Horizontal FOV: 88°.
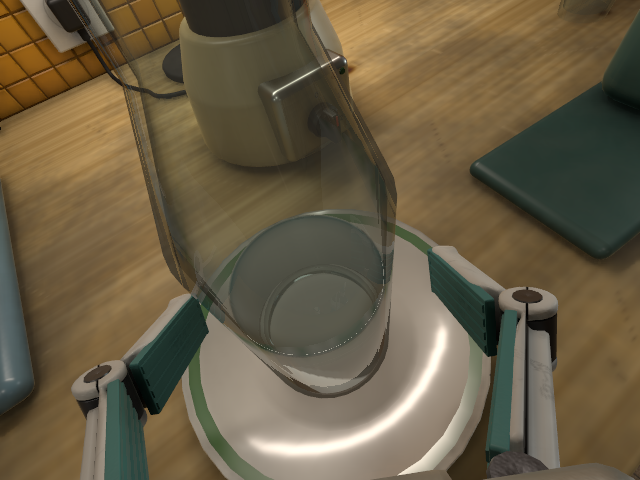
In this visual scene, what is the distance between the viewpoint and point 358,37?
47.1 centimetres

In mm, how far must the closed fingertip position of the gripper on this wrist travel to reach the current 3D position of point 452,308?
66

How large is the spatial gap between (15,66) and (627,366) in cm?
73.3

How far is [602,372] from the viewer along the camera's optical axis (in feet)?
0.636

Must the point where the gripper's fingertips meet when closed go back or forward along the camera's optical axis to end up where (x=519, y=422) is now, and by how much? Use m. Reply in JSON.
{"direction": "back", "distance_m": 0.100}

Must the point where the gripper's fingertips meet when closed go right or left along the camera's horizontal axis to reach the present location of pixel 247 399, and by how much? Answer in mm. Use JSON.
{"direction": "left", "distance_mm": 42}

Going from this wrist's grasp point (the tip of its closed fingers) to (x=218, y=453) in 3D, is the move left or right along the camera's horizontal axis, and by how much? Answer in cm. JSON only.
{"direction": "left", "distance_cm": 5.3}

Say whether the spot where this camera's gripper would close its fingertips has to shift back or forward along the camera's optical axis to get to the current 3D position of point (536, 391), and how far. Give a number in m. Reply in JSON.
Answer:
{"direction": "back", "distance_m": 0.087}

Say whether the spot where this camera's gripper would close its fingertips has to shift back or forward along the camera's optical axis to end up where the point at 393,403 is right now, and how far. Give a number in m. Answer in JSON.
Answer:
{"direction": "forward", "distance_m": 0.025}

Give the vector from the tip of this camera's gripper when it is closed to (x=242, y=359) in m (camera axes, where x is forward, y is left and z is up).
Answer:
(0.053, 0.049, -0.051)

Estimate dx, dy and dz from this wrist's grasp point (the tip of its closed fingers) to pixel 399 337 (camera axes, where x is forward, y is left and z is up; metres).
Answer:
(0.048, -0.055, -0.034)

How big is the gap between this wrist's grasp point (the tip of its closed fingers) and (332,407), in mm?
78

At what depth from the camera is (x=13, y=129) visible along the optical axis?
46.8 centimetres

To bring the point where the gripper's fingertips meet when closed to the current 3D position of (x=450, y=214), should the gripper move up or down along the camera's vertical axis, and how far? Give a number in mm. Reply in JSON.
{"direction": "up", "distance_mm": 51}

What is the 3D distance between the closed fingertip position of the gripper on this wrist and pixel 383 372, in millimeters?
78

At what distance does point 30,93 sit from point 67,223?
302 mm

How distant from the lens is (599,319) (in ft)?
0.691

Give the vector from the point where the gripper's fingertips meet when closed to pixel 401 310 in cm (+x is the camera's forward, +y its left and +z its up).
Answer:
(5.8, -5.9, -1.9)

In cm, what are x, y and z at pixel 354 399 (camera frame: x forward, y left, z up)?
(20.1, -2.1, -9.7)

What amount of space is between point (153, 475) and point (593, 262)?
319 mm
